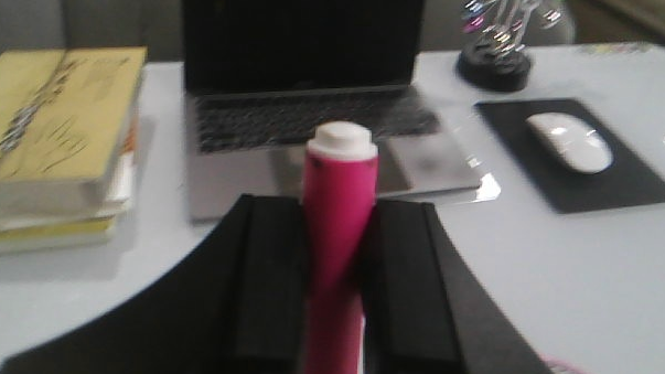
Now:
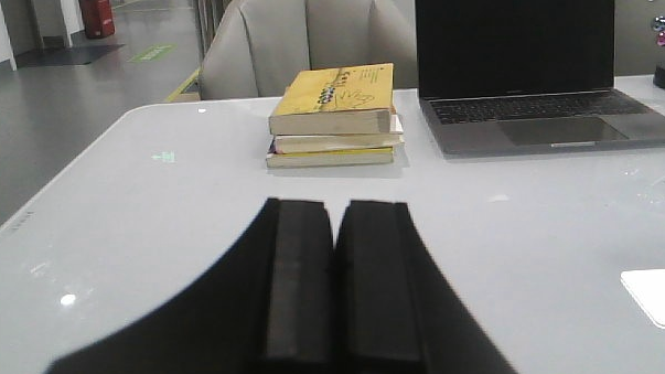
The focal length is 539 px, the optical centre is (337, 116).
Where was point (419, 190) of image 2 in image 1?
hidden
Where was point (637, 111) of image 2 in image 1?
[429, 131]
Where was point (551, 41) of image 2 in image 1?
[350, 28]
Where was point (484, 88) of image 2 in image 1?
[268, 81]
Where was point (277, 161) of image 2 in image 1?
out of view
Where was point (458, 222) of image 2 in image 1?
out of view
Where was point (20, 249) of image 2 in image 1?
out of view
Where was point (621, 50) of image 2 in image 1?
[434, 3]
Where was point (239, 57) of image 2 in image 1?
out of view
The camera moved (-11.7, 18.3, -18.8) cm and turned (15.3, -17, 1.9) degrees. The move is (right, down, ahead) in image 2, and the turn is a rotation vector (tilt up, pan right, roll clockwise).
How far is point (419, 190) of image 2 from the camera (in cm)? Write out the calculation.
Same point in image 1: hidden, so can't triangulate
Depth by eye ≈ 58.4 cm
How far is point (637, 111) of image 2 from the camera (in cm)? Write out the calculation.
Same point in image 1: (429, 131)
Lens distortion: small
Corrected for the turn = (429, 131) rotated by (-15.3, 17, -1.9) degrees = (621, 284)
Parallax in y = 284 − 111 = 173 px
Pixels from centre = 284 − 116 = 168 px
Depth = (focal length × move down − pixels from centre × move ahead) / parallax = (539 × 18.3 − 168 × (-18.8)) / 173 = (9863.7 − (-3158.4)) / 173 = 13022.1 / 173 = 75.3 cm
